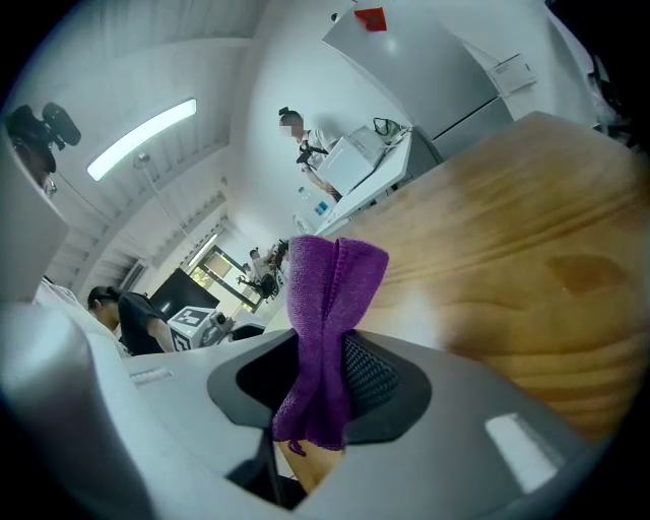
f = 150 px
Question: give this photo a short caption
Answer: gripper holding a purple cloth near a wooden table

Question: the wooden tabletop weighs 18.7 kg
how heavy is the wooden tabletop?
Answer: 18.7 kg

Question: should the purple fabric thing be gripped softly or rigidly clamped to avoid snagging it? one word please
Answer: softly

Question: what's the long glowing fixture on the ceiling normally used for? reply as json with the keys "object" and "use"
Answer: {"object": "ceiling light", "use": "lighting up the room"}

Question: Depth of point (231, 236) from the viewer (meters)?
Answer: 4.423

